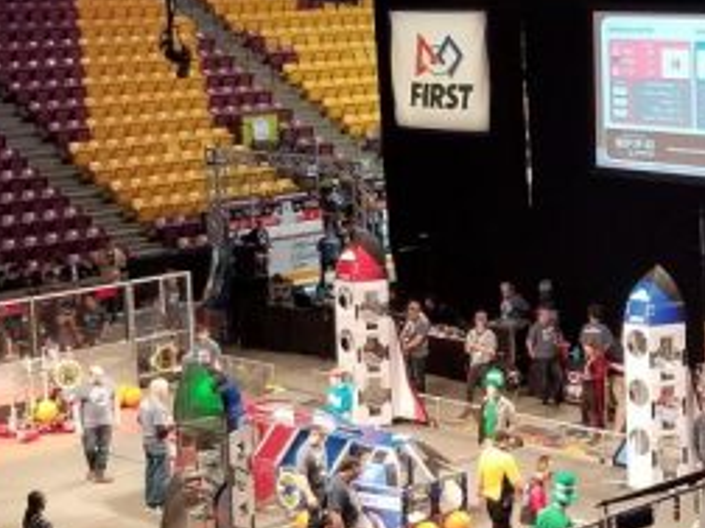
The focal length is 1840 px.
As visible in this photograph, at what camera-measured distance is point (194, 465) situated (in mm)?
13903

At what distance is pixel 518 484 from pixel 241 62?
15.8 meters

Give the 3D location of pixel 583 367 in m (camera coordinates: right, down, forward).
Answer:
(2.41, 1.09, 19.28)

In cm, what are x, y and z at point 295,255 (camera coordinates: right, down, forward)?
(-71, -11, 2432)

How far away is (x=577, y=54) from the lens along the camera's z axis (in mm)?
20357

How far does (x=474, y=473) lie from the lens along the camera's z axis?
17.3 metres

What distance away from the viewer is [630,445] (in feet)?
55.4

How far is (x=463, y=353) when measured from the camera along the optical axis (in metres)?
21.8

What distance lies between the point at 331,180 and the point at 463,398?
6313mm

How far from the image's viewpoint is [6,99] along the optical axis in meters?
28.5

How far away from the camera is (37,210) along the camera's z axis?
26325 mm

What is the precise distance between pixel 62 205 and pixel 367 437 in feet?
39.2

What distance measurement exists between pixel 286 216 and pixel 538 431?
694cm

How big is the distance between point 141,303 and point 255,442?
5.41 meters

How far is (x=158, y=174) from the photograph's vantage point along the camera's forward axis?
28.2 m

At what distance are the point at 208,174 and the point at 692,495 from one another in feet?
50.6

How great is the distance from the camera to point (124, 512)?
55.7 feet

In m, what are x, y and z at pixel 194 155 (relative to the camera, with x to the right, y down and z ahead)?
(-2.35, -1.67, 28.86)
